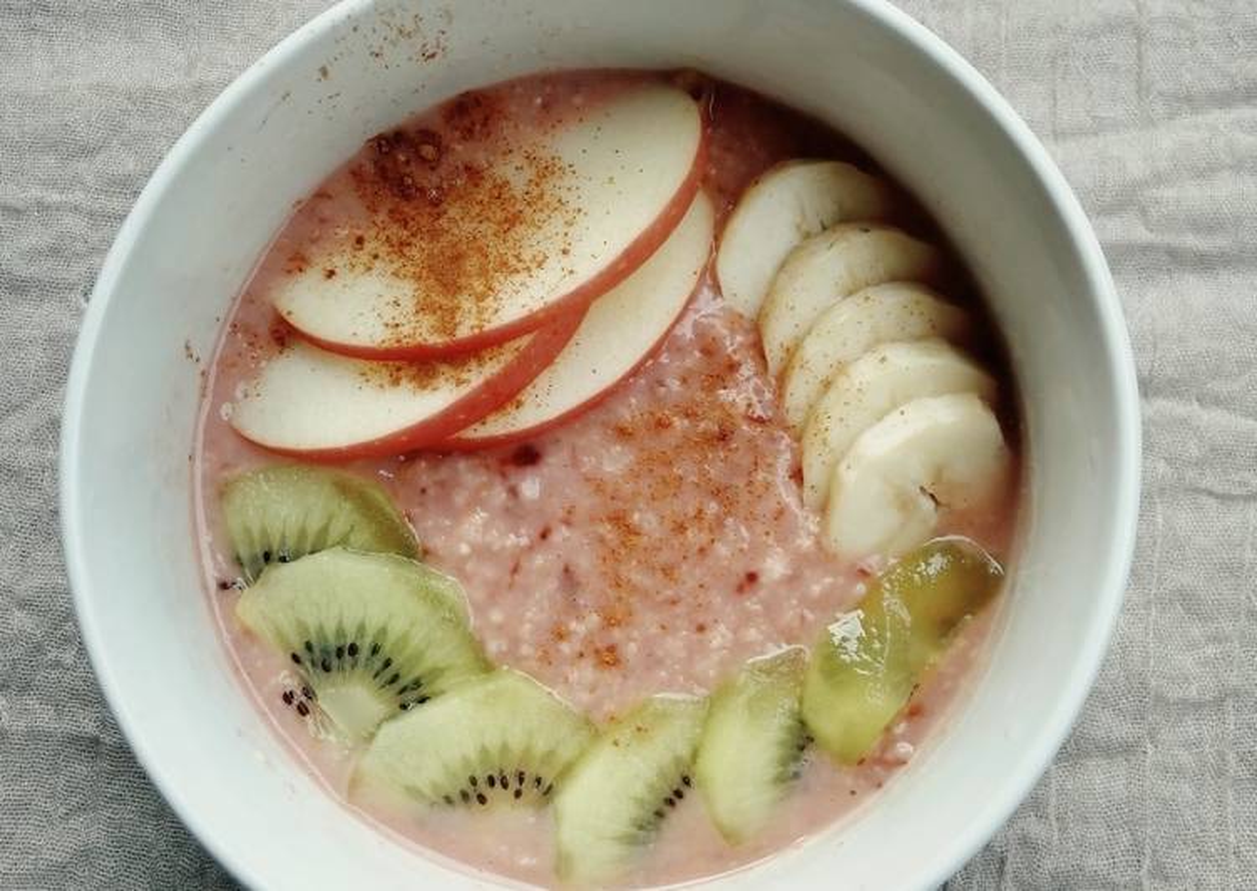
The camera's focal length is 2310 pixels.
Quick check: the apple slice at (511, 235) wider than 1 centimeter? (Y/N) Y
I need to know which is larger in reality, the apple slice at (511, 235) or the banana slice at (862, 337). apple slice
